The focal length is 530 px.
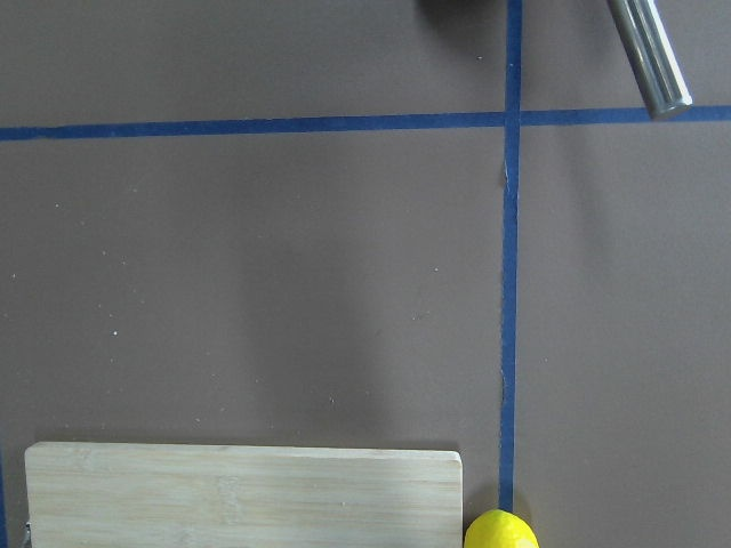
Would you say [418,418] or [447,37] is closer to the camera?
[447,37]

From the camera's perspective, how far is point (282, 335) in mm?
395

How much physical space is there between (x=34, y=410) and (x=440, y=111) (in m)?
0.39

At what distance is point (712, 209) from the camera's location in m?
0.36

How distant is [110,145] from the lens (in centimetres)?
39.3

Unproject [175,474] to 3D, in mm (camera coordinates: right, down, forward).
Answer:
(-144, 152, 396)

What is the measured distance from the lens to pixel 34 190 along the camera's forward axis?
40.2 centimetres

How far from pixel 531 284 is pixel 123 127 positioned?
31.9cm

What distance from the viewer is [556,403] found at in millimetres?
380

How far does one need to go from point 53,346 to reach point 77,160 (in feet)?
0.48

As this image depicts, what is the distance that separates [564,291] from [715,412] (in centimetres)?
13.6

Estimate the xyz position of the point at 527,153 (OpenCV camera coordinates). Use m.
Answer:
(0.111, -0.083, 0.367)

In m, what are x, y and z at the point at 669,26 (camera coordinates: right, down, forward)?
(0.203, -0.165, 0.352)

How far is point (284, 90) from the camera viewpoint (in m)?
0.38

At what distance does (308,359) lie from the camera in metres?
0.39

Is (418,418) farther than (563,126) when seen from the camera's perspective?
Yes

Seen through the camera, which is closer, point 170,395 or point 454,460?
point 454,460

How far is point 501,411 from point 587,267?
120 millimetres

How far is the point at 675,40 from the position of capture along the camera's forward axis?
13.87 inches

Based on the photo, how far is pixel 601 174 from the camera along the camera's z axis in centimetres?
36.4

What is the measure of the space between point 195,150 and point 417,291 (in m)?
0.19
